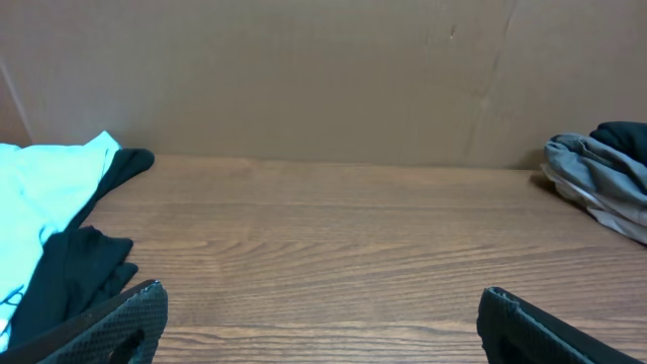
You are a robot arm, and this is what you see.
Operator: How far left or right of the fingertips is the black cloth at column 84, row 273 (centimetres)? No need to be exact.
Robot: Left by 22 cm
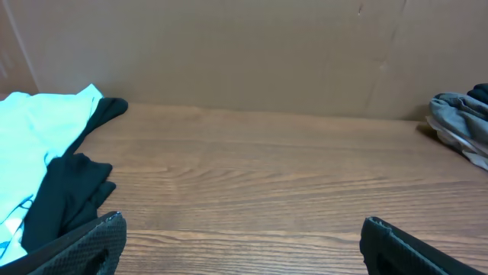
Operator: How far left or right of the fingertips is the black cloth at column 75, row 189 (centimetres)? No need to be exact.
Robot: Left by 21 cm
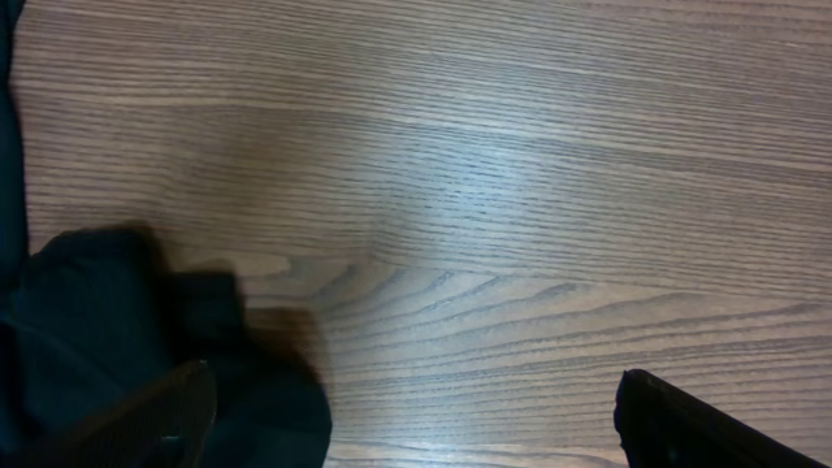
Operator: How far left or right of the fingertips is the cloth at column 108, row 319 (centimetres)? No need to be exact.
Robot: Left by 16 cm
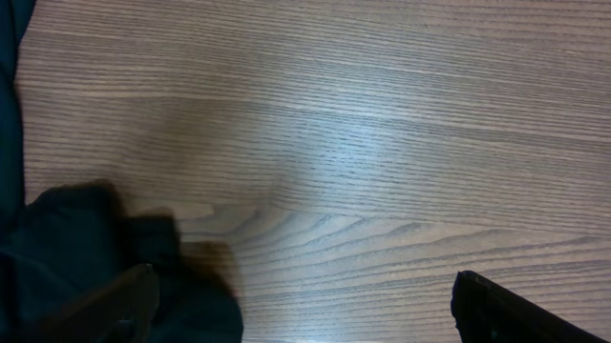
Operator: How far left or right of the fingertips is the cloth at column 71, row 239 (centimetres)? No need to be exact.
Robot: Left by 17 cm
